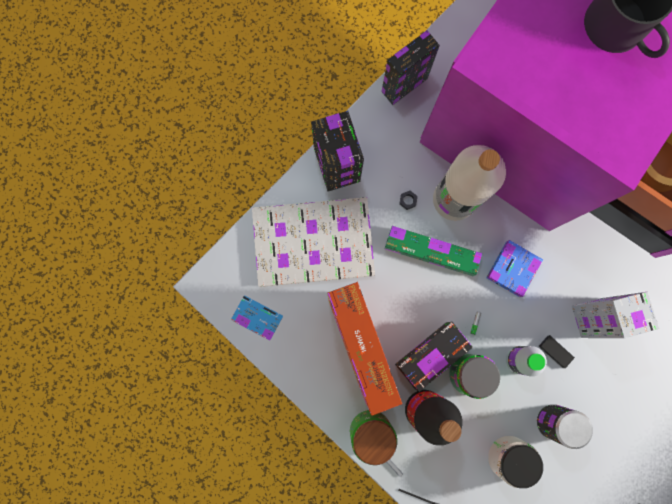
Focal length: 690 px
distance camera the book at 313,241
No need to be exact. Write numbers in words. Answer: One hundred thirty-three centimetres
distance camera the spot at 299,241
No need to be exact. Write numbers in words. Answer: One hundred thirty-three centimetres
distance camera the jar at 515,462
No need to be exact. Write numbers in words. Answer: One hundred nineteen centimetres
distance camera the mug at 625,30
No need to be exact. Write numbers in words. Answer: Ninety-two centimetres
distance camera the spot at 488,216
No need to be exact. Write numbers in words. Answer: One hundred thirty-five centimetres
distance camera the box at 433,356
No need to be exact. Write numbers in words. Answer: One hundred twenty-four centimetres
